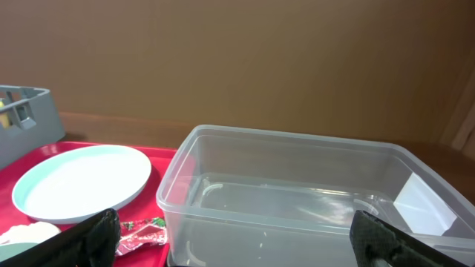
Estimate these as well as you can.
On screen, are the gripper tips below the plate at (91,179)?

yes

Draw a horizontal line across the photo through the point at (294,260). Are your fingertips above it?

yes

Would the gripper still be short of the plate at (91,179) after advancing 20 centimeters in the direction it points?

yes

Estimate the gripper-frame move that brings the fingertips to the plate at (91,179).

left 23.4 centimeters, down 15.8 centimeters and forward 24.7 centimeters

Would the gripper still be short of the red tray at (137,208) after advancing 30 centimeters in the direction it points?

no

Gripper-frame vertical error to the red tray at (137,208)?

down 16.9 centimeters

